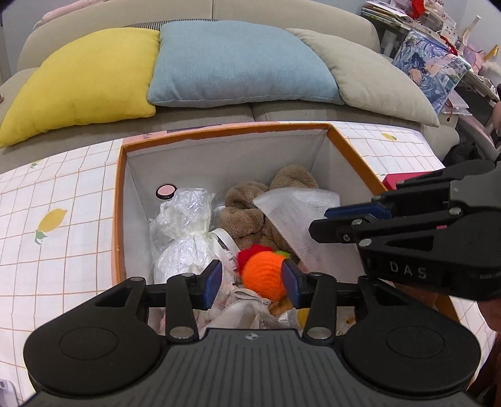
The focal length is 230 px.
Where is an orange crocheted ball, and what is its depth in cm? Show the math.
Position in the image: (261, 273)
Edge pixels: (262, 251), (264, 297)
Apparent size = √((264 − 262)² + (297 − 251)²) = 46 px
Actual size ≈ 3.8 cm
Depth = focal length × actual size / apparent size = 230 × 3.8 / 46 = 19.0 cm
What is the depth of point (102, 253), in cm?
23.3
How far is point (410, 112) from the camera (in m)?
0.523
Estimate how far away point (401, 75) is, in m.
0.558
